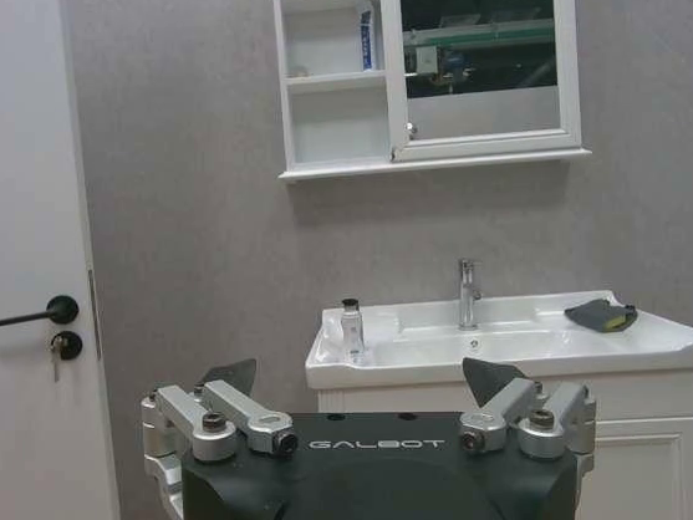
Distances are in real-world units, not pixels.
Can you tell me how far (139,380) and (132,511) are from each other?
0.420m

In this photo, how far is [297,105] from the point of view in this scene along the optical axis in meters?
1.346

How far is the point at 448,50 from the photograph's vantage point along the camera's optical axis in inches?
48.54

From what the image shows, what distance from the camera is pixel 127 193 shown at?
1385mm

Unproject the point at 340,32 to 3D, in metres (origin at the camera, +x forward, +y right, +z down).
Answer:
(1.311, -0.016, -0.615)

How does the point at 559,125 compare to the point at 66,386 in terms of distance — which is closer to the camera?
the point at 66,386

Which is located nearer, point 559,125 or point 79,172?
point 79,172

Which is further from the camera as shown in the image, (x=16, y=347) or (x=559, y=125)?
(x=559, y=125)

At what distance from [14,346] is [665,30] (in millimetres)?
1680

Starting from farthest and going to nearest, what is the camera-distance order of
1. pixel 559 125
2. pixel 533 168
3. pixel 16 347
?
pixel 533 168 → pixel 559 125 → pixel 16 347

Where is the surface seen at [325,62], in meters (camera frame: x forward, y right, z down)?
(1.320, -0.057, -0.537)

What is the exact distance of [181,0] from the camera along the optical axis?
1334mm

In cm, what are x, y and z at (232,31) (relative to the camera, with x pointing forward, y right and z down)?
(133.5, -31.7, -63.4)

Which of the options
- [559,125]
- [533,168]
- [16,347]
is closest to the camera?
[16,347]

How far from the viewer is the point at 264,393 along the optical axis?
4.660ft

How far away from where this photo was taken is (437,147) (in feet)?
4.028

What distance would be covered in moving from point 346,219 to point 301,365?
43.7 centimetres

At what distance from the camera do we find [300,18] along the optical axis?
131.1 cm

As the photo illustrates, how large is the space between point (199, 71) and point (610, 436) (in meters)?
1.325

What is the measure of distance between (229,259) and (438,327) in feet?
2.023

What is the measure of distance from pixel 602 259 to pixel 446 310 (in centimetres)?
45.4

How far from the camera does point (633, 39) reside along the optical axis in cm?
129.7

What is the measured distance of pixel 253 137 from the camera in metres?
1.358
